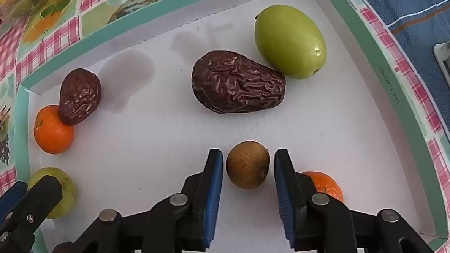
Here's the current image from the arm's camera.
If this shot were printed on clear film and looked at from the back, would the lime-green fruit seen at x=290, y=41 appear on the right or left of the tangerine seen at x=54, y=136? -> Left
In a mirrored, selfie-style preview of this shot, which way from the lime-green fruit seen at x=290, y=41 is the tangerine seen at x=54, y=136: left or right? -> Right
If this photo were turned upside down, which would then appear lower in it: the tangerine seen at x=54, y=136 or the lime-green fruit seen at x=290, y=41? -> The lime-green fruit
